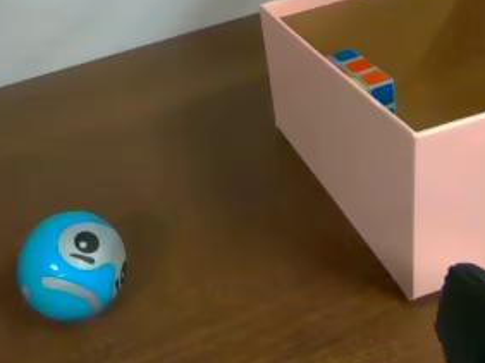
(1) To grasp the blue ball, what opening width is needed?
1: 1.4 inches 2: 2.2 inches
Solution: 2
